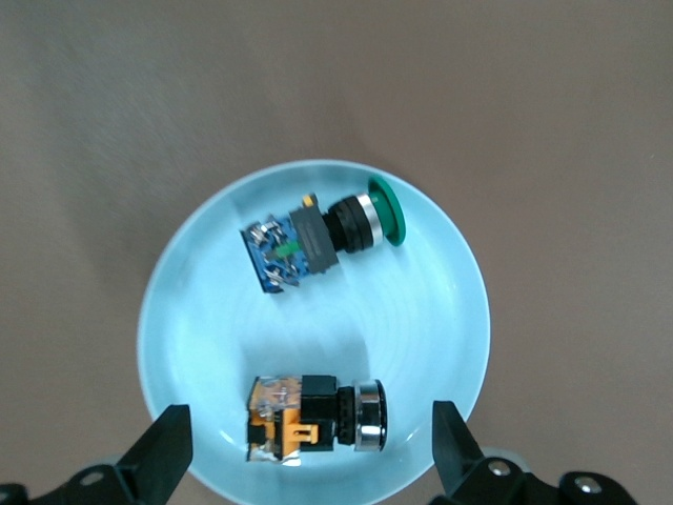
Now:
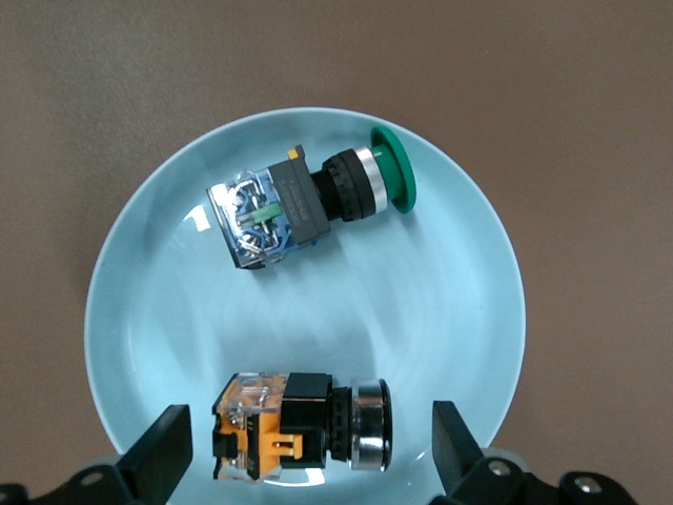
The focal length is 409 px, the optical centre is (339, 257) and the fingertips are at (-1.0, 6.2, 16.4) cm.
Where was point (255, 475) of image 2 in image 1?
[279, 456]
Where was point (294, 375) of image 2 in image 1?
[306, 377]
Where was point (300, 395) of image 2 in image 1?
[314, 393]
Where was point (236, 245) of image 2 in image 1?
[263, 275]
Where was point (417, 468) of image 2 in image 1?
[406, 448]
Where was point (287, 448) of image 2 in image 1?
[305, 435]
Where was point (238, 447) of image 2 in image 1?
[266, 436]
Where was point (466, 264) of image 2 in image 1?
[443, 285]
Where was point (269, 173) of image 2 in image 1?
[290, 217]
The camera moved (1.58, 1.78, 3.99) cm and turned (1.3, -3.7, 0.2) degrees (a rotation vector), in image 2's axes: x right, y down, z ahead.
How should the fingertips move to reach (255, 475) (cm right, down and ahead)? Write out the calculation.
Match in image 1: (279, 456)
Lens distortion: small
Without the rotation = (279, 456) rotated by (-1.3, 3.7, -0.2) degrees = (306, 466)
Shift in x = 306 - 255 = 51 px
Pixels from centre = 306 - 339 = -33 px
Depth = (focal length * move right - pixels from centre * move ahead) / shift = (409 * 1.58 - (-33) * 3.99) / 51 = (646.22 - (-131.67)) / 51 = 777.89 / 51 = 15.3 cm
Right of the camera = (x - centre x) * depth / focal length = (255 - 339) * 15.3 / 409 = -3.1 cm
Down from the camera = (y - centre y) * depth / focal length = (475 - 257) * 15.3 / 409 = 8.2 cm
From the fingertips = (right, down, depth) - fingertips = (-3.1, 8.2, 15.3) - (-1.0, 6.2, 16.4) = (-2.1, 2.0, -1.1) cm
Would the fingertips close on that exact spot? no
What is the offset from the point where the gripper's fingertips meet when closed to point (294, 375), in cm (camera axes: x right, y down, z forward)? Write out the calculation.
Match in image 1: (306, 377)
Lens distortion: small
Without the rotation = (306, 377) rotated by (-1.3, 3.7, -0.2) degrees = (333, 387)
Shift in x = 333 - 294 = 39 px
Pixels from centre = 333 - 339 = -6 px
Depth = (focal length * move right - pixels from centre * move ahead) / shift = (409 * 1.58 - (-6) * 3.99) / 39 = (646.22 - (-23.94)) / 39 = 670.16 / 39 = 17.2 cm
Right of the camera = (x - centre x) * depth / focal length = (294 - 339) * 17.2 / 409 = -1.9 cm
Down from the camera = (y - centre y) * depth / focal length = (375 - 257) * 17.2 / 409 = 5.0 cm
From the fingertips = (right, down, depth) - fingertips = (-1.9, 5.0, 17.2) - (-1.0, 6.2, 16.4) = (-0.9, -1.2, 0.8) cm
Would the fingertips close on that exact spot? maybe
